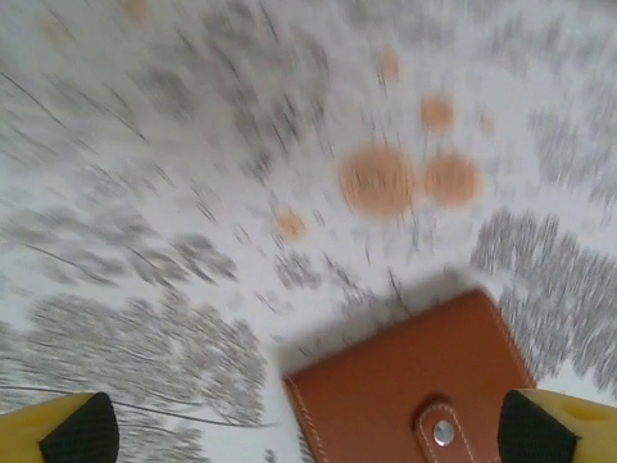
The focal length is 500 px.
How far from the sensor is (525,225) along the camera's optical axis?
270 mm

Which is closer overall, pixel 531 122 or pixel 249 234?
pixel 249 234

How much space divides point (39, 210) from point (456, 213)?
8.02 inches

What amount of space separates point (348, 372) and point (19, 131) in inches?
7.39

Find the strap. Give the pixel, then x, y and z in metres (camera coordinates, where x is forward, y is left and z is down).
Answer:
(452,457), at (0.211, -0.061, 0.095)

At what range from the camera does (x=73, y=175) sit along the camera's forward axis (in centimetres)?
23.1

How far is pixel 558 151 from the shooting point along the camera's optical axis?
285 millimetres

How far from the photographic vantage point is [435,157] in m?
0.27

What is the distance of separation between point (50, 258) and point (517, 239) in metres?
0.23

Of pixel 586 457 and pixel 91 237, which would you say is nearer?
pixel 586 457

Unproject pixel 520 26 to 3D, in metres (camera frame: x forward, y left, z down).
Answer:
(0.301, -0.127, -0.123)

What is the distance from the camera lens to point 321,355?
233 millimetres

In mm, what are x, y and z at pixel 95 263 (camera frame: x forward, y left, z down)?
(223, 96, 14)

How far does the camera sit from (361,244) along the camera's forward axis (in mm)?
249

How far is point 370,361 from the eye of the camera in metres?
0.22

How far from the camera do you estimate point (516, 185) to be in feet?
0.90

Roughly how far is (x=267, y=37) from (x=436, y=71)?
0.316 ft

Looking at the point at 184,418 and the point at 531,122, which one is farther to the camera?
the point at 531,122

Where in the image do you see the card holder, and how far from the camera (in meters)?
(395, 398), 0.216 meters
